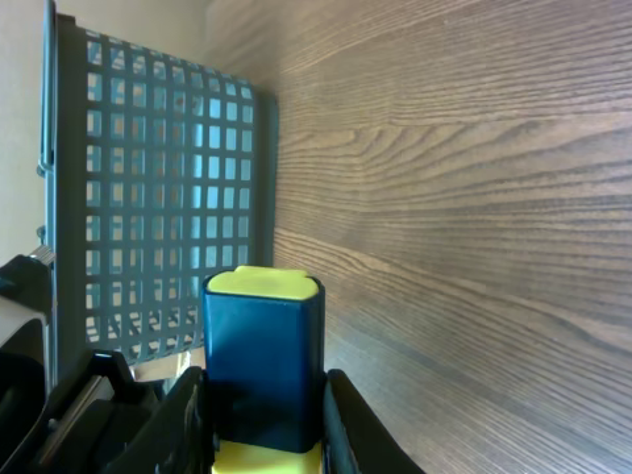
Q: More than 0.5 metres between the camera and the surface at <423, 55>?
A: nope
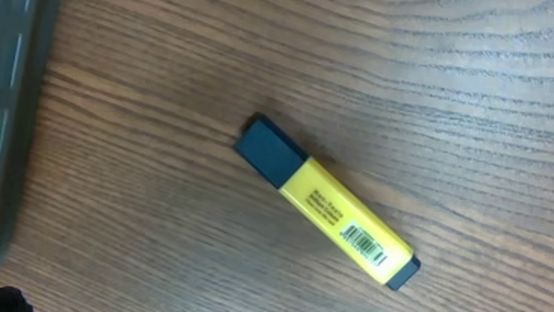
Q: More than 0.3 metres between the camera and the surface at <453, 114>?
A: nope
